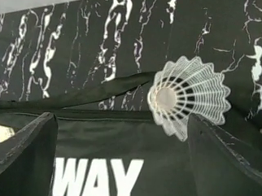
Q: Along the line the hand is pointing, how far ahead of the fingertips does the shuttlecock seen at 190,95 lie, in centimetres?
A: Estimated 7 centimetres.
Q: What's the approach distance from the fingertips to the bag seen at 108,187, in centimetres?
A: About 5 centimetres.
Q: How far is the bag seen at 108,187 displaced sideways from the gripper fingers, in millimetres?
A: Looks like 18 millimetres left.
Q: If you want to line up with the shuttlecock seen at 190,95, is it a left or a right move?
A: It's right for the shuttlecock seen at 190,95.
